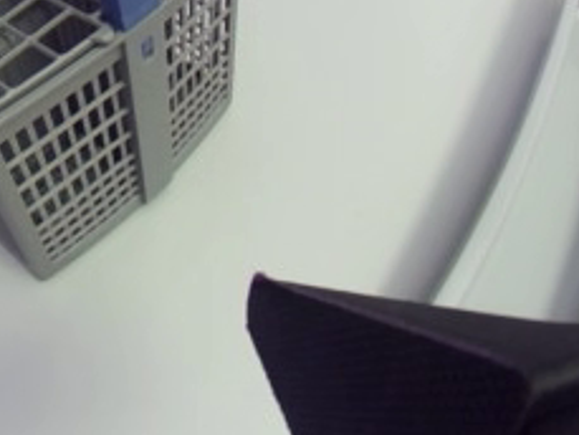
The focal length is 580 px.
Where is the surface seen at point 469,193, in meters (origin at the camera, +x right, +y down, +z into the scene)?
(0.101, -0.010, 0.309)

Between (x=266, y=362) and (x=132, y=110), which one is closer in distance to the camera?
(x=266, y=362)

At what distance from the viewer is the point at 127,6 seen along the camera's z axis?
16.9 centimetres

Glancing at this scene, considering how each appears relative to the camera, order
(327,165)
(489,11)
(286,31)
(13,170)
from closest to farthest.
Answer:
(13,170) → (327,165) → (286,31) → (489,11)

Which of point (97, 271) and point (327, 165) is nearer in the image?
point (97, 271)

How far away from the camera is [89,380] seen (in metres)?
0.233

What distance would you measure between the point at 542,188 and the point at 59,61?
0.271 m

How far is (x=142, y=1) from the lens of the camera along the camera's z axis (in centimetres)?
17.3

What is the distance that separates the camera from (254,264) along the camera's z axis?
10.70 inches

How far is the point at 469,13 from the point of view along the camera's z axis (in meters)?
0.386

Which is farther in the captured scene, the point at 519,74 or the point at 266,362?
the point at 519,74

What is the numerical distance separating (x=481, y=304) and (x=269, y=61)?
185 millimetres

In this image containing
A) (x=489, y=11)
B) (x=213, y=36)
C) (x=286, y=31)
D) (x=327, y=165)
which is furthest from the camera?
(x=489, y=11)

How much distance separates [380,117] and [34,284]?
20.8 centimetres

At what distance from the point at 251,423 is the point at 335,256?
0.088 metres

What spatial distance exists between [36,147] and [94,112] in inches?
1.07

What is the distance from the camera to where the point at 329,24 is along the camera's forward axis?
14.21 inches

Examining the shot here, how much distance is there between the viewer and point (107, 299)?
0.828 feet

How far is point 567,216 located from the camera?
0.308 metres

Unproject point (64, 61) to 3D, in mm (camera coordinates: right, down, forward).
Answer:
(-68, -48, 161)

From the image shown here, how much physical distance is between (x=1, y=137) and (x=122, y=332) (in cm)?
11.7

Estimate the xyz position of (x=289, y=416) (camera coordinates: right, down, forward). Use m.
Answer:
(0.002, 0.034, 0.097)

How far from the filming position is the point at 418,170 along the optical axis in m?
0.312
